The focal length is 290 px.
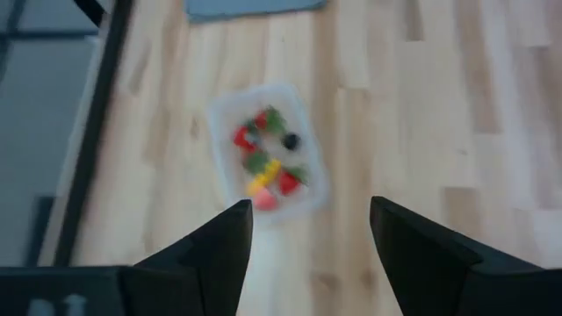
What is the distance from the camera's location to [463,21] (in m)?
0.440

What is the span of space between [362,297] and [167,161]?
1.050 ft

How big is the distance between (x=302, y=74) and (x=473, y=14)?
0.287m

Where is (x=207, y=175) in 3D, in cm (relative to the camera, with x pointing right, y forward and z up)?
(-10.8, 40.4, -2.1)

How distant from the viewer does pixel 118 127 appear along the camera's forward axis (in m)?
0.438

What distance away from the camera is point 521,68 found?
0.410 metres

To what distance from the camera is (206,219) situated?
1.266 feet

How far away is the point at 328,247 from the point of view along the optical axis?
362 millimetres

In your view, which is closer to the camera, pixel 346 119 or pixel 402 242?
pixel 402 242

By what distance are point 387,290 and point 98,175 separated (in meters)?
0.429

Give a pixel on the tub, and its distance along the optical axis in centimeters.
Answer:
[267,154], 38.7 centimeters

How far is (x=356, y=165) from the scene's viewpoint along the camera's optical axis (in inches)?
15.36

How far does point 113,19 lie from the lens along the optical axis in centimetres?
49.0

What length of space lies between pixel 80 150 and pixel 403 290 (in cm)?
47.9

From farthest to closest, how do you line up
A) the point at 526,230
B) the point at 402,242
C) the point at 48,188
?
the point at 48,188, the point at 526,230, the point at 402,242

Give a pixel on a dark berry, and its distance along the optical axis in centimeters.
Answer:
(291,140), 40.3 centimeters

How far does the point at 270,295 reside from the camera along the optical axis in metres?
0.352

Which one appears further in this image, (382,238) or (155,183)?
(155,183)

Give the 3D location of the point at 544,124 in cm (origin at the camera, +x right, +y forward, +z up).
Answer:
(35.7, 38.4, 5.0)
